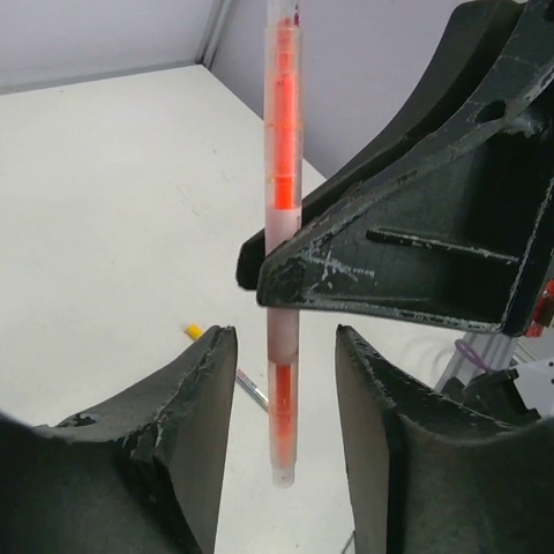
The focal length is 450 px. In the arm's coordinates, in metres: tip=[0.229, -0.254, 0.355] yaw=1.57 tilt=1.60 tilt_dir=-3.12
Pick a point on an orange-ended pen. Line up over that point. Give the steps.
Orange-ended pen: pixel (282, 110)
Going straight down, the gripper lands at: (284, 336)
Gap right in the picture ≈ -0.030 m
Gap up in the picture ≈ 0.020 m
Picture right, in the arm's axes = (cos(yaw), sin(yaw)) = (cos(1.57), sin(1.57)) = (0.001, 1.000)
Picture up, in the arm's axes = (-sin(yaw), cos(yaw)) = (-1.000, 0.001)
Move = gap right · picture right + gap up · picture up = -0.030 · (0.001, 1.000) + 0.020 · (-1.000, 0.001) = (-0.020, -0.030) m
New position = tip + move = (0.229, -0.254) + (-0.020, -0.030) = (0.209, -0.284) m
Length of the move = √((-0.020)² + (-0.030)²) = 0.036 m
Already lined up (within 0.02 m)? 0.036 ≥ 0.02, so no
